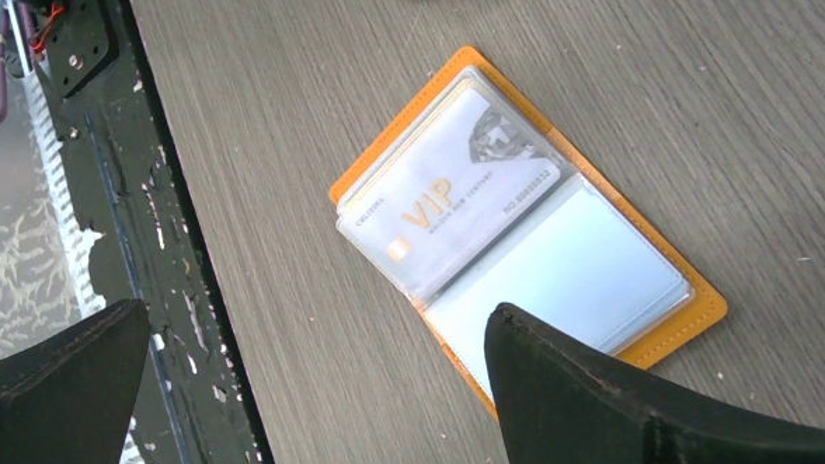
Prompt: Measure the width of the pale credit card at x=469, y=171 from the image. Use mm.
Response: 58 mm

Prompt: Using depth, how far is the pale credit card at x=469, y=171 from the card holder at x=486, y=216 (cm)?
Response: 2.1 cm

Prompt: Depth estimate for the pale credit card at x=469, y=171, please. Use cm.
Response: 26.4 cm

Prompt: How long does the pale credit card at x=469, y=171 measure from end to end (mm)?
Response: 91 mm

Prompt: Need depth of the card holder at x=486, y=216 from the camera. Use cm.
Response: 26.5 cm

